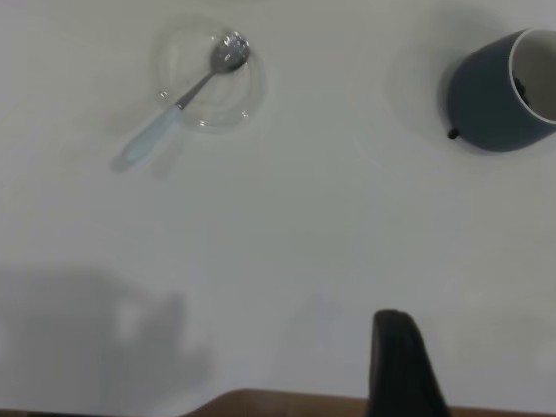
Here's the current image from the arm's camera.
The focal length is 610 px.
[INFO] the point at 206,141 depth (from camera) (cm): 48.0
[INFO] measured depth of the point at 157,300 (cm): 45.3
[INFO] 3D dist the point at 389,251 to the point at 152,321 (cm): 20.3
